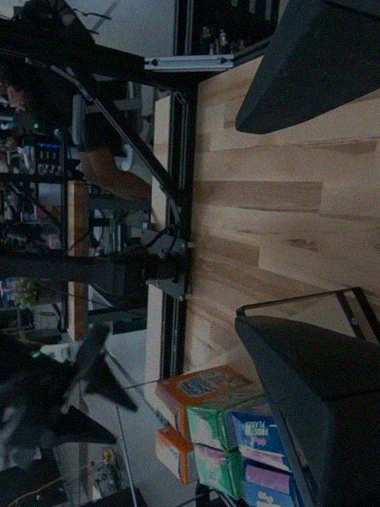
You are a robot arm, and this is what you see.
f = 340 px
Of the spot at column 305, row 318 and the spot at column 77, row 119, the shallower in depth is the spot at column 305, row 318.
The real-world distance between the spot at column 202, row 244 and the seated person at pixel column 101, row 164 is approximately 183 centimeters.
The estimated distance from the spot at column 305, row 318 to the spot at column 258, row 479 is 18 centimeters.
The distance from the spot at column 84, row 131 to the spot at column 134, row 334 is 194 centimeters.
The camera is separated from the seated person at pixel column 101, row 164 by 230 centimeters.
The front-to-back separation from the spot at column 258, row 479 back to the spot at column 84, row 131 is 184 centimeters.
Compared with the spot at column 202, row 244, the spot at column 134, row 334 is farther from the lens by 263 centimeters.
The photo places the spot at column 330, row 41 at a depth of 7 centimeters.
